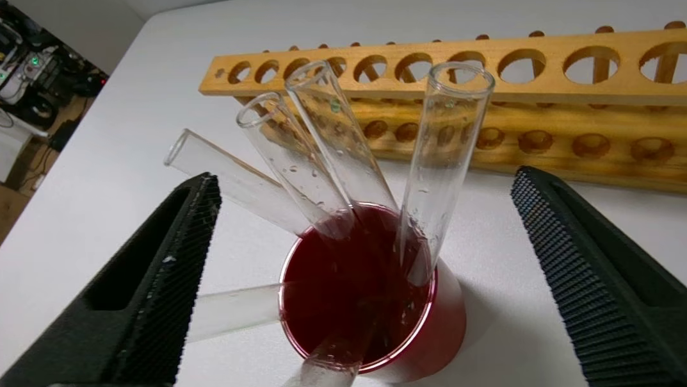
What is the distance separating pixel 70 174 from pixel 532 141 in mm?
575

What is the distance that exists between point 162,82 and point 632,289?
59.3 centimetres

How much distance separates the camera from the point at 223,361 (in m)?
0.308

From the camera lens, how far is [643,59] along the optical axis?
186mm

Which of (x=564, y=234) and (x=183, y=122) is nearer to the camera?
(x=564, y=234)

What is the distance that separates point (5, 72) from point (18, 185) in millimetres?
660

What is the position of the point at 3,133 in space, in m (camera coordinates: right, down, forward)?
(-1.986, -0.350, 2.373)

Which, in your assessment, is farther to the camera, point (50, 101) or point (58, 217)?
point (50, 101)

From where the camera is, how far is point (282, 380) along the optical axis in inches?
11.05

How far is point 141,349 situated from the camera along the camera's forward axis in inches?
2.96

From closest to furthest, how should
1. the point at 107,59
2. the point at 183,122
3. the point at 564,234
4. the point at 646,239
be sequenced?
the point at 564,234
the point at 646,239
the point at 183,122
the point at 107,59

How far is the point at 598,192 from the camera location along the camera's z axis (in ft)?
0.818

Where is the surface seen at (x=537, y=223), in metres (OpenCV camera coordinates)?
(0.053, 0.008, 0.115)

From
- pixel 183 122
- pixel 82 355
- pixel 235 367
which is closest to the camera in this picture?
pixel 82 355

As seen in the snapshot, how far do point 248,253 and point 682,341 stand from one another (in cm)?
31.1

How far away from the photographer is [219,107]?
0.471 metres

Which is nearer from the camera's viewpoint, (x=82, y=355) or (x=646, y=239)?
(x=82, y=355)

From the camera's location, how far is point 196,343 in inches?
12.87

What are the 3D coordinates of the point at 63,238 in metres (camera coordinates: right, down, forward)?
(-0.338, 0.055, 0.492)

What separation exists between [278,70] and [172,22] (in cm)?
43.7

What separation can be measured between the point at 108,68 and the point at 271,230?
86.8cm

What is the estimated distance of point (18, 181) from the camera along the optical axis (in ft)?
8.068

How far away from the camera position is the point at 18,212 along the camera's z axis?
2264 millimetres
